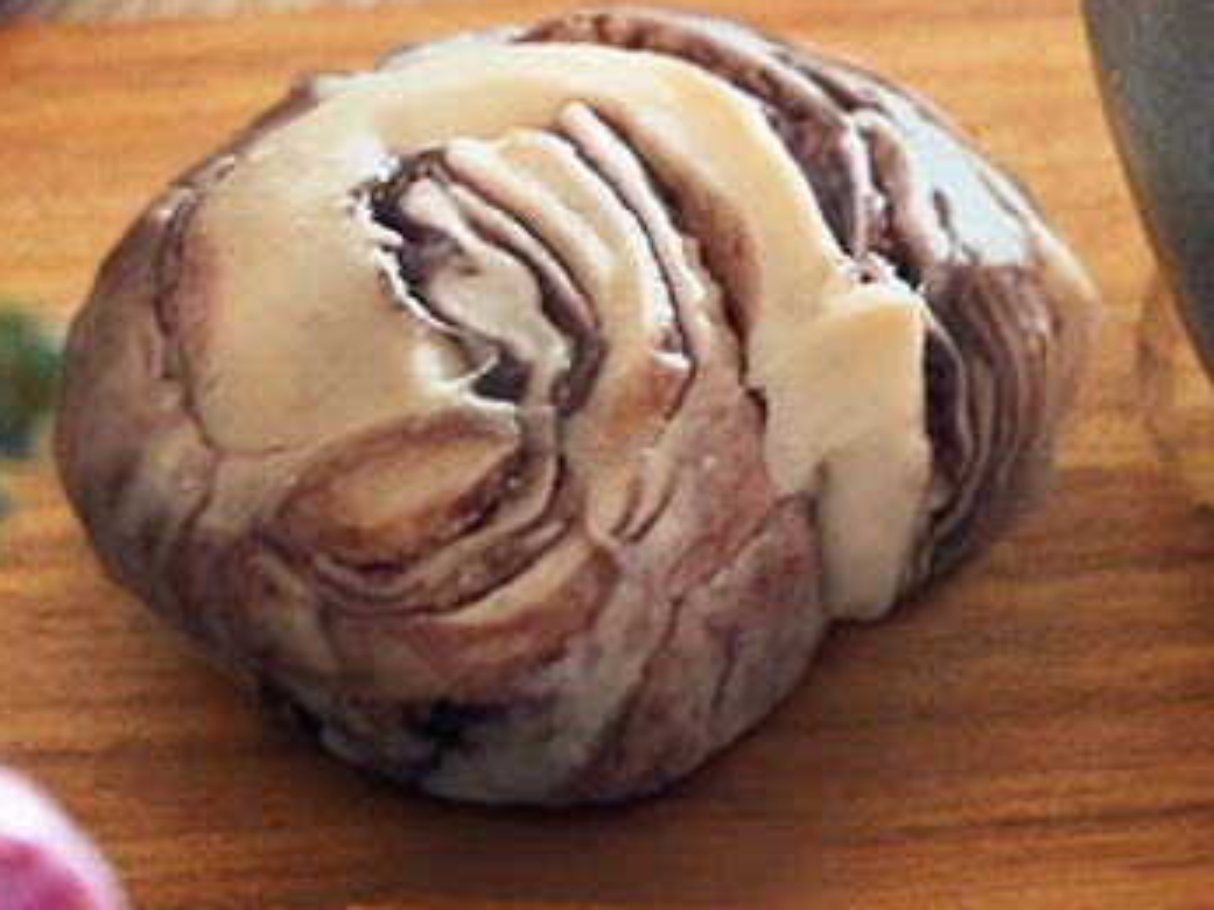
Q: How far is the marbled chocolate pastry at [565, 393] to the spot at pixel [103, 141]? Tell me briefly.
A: Approximately 92 millimetres.
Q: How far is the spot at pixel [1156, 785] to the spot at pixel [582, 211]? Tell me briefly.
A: Approximately 67 millimetres.
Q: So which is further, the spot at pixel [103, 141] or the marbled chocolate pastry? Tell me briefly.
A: the spot at pixel [103, 141]
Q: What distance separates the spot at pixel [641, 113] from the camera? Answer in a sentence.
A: Its depth is about 433 millimetres.
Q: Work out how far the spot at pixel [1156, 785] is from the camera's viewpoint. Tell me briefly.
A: 437 millimetres.
